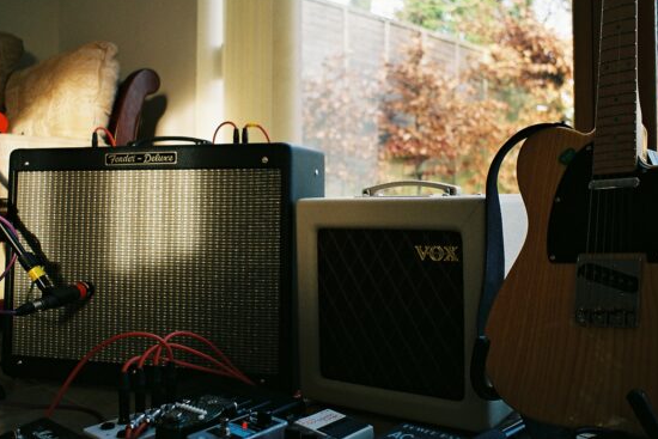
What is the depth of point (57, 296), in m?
1.08
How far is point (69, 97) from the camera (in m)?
1.76
